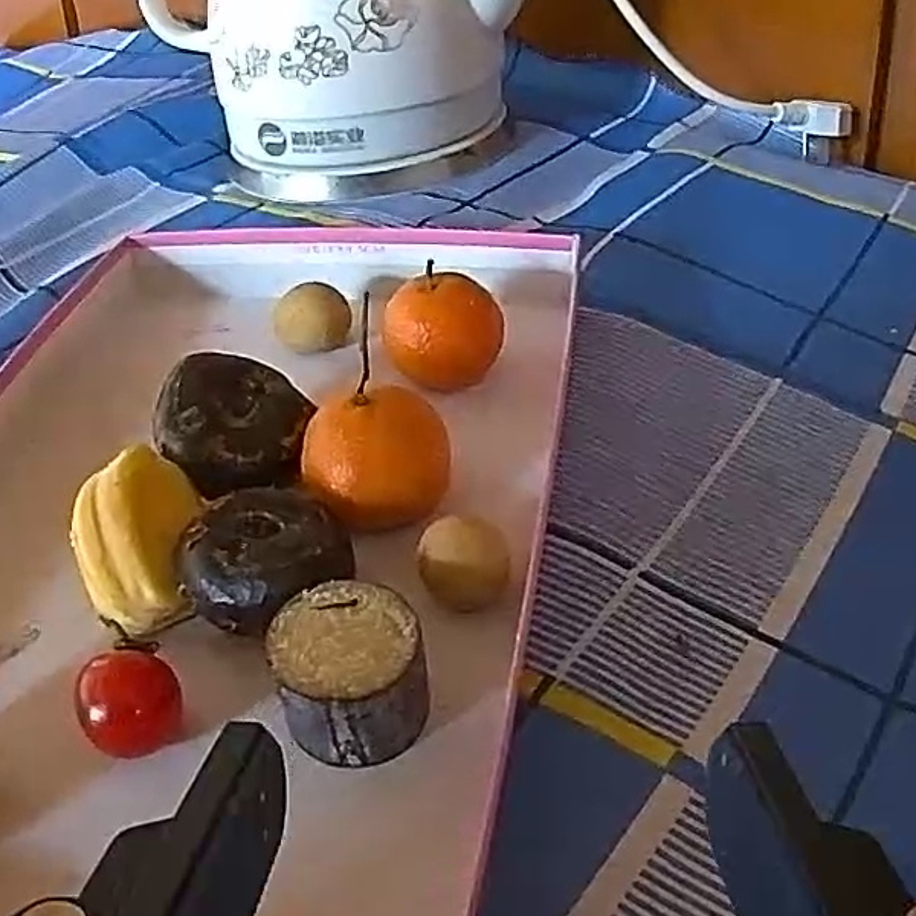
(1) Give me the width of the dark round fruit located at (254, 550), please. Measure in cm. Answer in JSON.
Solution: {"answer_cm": 4.2}
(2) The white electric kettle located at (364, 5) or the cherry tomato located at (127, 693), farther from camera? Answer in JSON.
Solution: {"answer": "white electric kettle"}
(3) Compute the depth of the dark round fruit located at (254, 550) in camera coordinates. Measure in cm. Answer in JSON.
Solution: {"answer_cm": 22.1}
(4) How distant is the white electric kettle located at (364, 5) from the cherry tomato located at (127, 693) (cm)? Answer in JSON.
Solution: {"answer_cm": 31.5}
